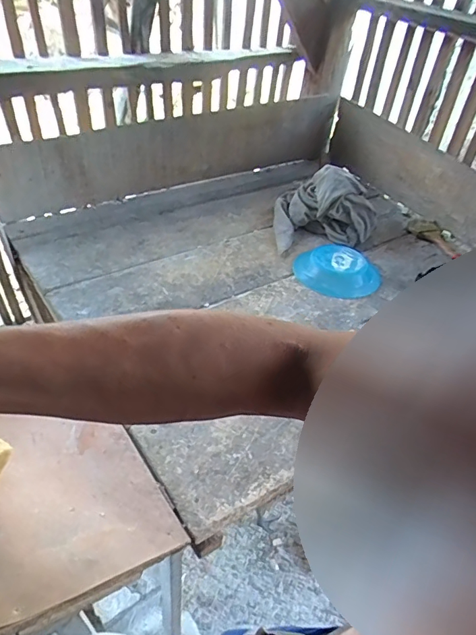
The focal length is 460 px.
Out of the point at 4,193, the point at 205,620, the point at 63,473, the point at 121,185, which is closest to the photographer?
the point at 63,473

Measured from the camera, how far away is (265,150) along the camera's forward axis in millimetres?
1233

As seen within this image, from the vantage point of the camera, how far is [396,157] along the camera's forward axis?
1.087 m

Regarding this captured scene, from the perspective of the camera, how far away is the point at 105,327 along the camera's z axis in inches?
11.20

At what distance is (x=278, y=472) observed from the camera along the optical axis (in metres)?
0.556

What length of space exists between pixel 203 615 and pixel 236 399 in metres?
1.142

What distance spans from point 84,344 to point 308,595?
123.4 cm

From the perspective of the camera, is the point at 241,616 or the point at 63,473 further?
the point at 241,616

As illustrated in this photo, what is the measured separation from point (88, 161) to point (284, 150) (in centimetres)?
54.4

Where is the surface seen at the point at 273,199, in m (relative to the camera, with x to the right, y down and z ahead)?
(0.088, -0.294, 1.141)

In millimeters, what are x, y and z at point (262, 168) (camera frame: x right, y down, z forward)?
(67, -409, 1255)

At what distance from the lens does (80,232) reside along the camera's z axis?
938mm

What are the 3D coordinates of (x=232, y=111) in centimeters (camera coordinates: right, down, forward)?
(-1.3, -51.6, 114.9)

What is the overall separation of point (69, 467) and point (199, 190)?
762 millimetres

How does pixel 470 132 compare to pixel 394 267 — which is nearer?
pixel 394 267

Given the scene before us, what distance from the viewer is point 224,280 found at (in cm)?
85.5

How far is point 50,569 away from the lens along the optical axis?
16.63 inches

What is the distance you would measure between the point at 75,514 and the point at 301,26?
3.521ft

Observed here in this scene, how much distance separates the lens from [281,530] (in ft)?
4.419

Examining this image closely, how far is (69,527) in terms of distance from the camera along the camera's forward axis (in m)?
0.469

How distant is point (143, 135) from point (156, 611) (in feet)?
3.649

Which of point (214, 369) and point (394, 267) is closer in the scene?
point (214, 369)

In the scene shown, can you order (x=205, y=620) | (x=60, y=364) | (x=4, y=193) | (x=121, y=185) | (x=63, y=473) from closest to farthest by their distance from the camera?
(x=60, y=364)
(x=63, y=473)
(x=4, y=193)
(x=121, y=185)
(x=205, y=620)
